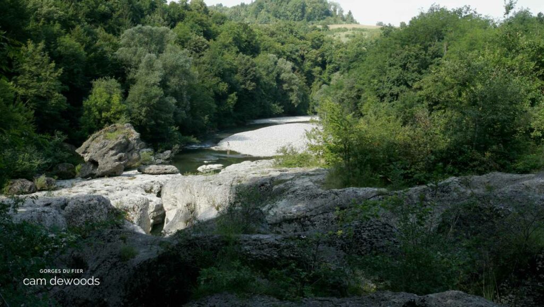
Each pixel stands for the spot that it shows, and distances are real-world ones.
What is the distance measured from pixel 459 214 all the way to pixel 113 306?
479cm

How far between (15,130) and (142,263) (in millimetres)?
1897

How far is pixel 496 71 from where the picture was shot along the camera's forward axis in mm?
16859

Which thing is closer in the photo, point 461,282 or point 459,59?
point 461,282

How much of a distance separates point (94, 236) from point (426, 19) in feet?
117

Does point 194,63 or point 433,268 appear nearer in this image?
point 433,268

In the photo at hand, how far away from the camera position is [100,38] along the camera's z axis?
3762 centimetres

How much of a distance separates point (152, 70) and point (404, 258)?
3365cm

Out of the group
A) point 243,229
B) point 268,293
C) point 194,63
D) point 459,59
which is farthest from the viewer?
point 194,63

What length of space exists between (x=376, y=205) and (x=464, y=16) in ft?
127

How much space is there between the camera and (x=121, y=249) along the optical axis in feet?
14.7

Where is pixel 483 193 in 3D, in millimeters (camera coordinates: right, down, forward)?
(3498, 669, 6914)

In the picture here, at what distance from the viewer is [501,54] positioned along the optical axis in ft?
70.2

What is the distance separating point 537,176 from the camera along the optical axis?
8.64 m

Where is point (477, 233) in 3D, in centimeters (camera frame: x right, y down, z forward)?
(284, 110, 576)

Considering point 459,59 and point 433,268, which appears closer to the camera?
point 433,268

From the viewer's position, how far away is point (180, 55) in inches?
1505

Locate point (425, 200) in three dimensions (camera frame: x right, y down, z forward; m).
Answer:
(2.66, 0.81, 7.23)

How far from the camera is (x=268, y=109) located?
2518 inches

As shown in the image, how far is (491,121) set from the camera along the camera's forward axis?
37.8 feet

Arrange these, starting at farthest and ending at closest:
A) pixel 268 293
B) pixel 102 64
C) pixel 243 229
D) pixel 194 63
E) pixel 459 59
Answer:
pixel 194 63 → pixel 102 64 → pixel 459 59 → pixel 243 229 → pixel 268 293

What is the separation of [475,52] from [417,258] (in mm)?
20989

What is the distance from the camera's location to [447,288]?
4.44 meters
